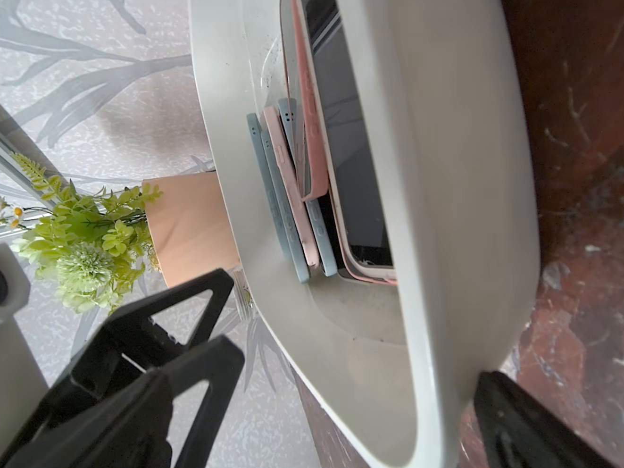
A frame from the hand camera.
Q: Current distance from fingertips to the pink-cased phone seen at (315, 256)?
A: approx 174 mm
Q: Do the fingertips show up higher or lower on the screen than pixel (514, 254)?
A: lower
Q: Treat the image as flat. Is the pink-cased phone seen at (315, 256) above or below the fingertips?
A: above
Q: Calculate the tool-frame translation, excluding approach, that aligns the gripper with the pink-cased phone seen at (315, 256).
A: 8 mm left and 72 mm down
